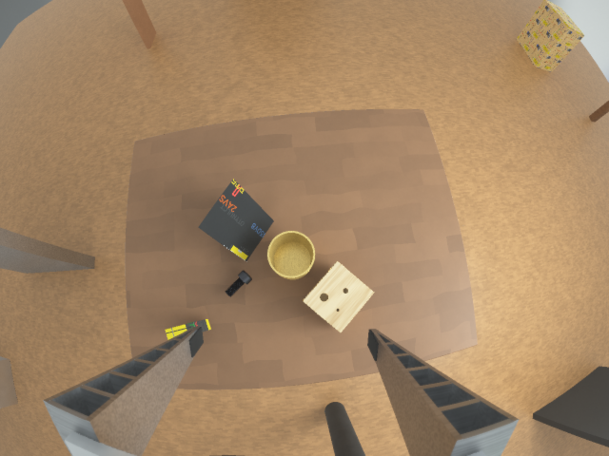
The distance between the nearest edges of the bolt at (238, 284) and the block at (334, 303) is 9.6 cm.
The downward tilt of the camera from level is 76 deg.
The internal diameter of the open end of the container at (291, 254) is 7.0 cm.
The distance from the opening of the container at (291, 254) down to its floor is 6.7 cm.
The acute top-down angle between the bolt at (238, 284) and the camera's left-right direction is 46 deg.
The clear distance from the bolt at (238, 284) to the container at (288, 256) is 4.3 cm.
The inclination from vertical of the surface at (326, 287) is 89 deg.
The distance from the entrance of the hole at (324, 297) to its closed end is 1.4 cm.
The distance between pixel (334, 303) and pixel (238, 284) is 17.2 cm.
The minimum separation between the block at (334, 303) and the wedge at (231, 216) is 12.4 cm.
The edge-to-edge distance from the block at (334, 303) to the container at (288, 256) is 2.5 cm.
